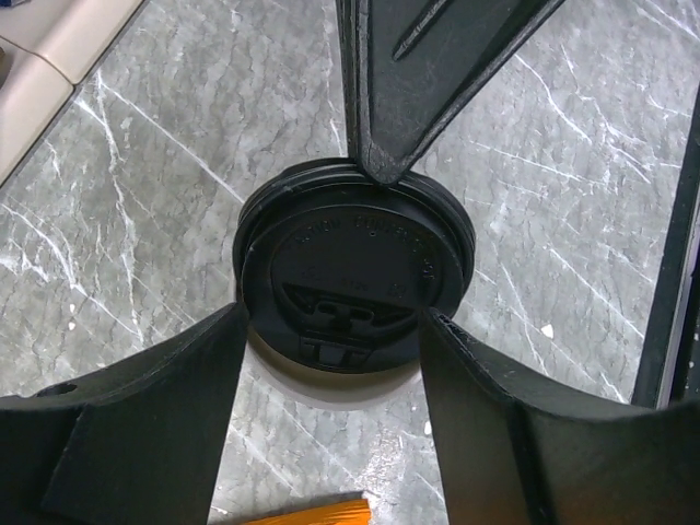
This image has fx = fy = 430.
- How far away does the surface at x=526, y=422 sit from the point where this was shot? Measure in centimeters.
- Relative to the camera, the surface at x=526, y=422 sits at a depth of 6.1 cm.
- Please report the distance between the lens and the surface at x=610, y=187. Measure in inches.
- The depth of the surface at x=610, y=187 is 12.6 in.
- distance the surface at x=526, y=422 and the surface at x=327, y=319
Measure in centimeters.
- The surface at x=526, y=422 and the surface at x=327, y=319 are 10.0 cm apart.
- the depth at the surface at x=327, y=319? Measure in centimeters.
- The depth of the surface at x=327, y=319 is 15.6 cm.
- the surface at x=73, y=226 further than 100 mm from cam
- Yes.
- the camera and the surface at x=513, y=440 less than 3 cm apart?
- No.
